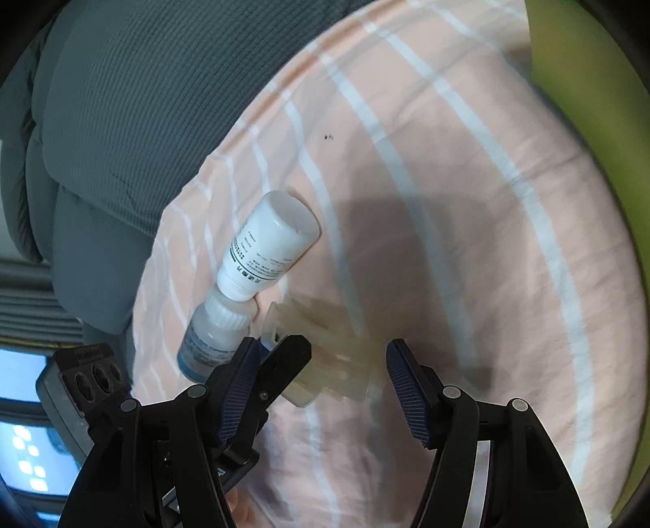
[request] Could you tell me whether the white bottle seen at column 280, row 228 would fit into a gap 0.07 m wide? True or false?
[reply] True.
[request] What's the camera's distance to the white bottle seen at column 280, row 228 (meters)?
[reply] Approx. 0.127 m.
